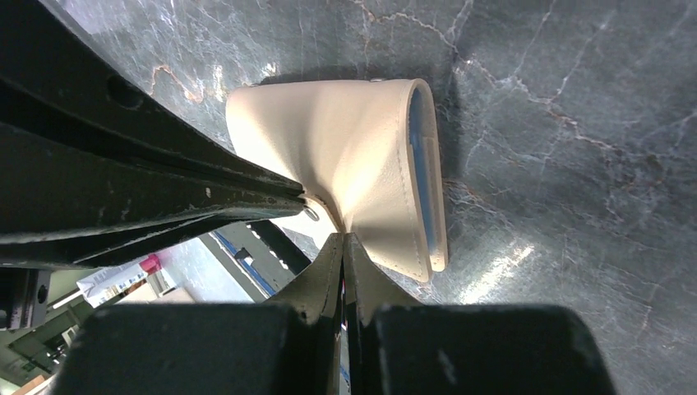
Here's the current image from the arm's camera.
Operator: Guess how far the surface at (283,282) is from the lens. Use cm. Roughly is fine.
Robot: 28
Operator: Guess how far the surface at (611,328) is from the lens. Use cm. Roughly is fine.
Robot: 11
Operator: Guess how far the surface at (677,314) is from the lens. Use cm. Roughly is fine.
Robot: 9
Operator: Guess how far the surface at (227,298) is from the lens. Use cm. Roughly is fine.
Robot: 44
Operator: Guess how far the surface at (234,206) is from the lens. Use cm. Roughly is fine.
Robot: 11
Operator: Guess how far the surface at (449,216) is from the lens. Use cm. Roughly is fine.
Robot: 13
